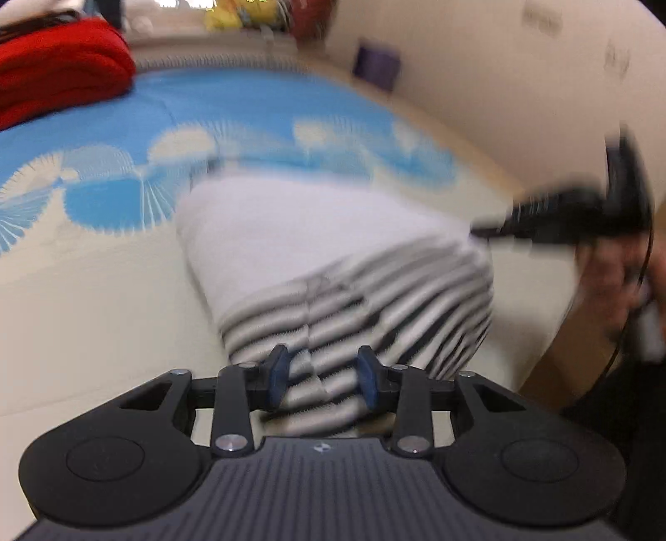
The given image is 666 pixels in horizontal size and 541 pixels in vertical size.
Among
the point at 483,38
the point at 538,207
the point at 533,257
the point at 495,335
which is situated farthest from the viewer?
the point at 483,38

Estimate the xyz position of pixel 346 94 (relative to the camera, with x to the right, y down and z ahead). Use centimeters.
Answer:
(7.5, -66.3, 98.1)

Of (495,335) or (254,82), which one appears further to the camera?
(254,82)

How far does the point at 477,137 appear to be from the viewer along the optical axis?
1.08 metres

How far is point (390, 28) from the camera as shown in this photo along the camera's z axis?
1134mm

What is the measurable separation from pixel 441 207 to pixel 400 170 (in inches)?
5.05

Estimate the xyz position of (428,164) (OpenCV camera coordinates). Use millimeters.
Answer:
(244, -269, 677)

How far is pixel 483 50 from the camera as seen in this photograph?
34.77 inches

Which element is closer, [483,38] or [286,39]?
[483,38]

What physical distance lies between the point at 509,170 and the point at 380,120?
0.59 m

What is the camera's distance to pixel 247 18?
1.00m

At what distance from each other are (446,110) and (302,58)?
72.8 centimetres

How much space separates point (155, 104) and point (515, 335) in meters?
0.88

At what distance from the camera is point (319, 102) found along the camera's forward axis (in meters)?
0.82

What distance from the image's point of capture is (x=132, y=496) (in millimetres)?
37

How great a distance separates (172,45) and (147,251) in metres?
1.15

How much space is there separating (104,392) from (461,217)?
0.59 meters

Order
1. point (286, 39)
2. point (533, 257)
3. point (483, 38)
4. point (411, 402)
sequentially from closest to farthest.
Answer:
point (411, 402) < point (533, 257) < point (483, 38) < point (286, 39)

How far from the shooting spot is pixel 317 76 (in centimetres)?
112.7

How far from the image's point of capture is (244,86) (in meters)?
0.80

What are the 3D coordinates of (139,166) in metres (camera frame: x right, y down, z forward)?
(-0.296, -0.175, 0.404)

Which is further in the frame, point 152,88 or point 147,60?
point 147,60

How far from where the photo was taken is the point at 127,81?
1.906 ft
